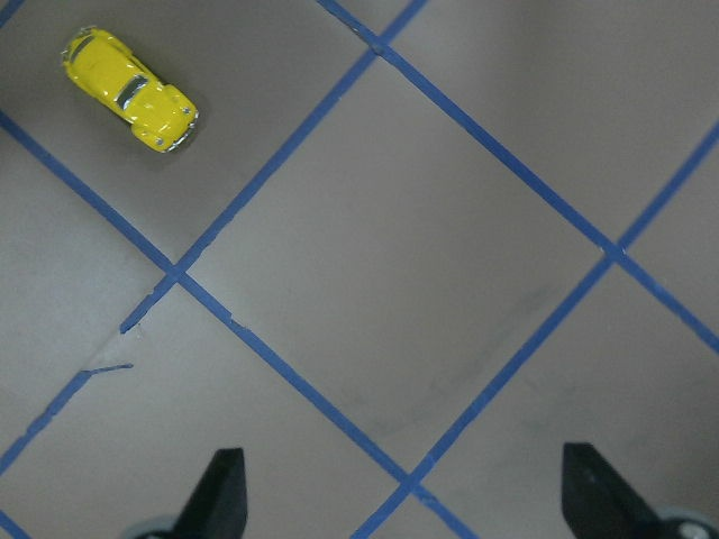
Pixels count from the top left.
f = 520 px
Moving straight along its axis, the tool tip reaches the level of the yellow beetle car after 236 mm.
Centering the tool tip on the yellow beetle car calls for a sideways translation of 200 mm to the left.
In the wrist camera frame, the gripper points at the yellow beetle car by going up.
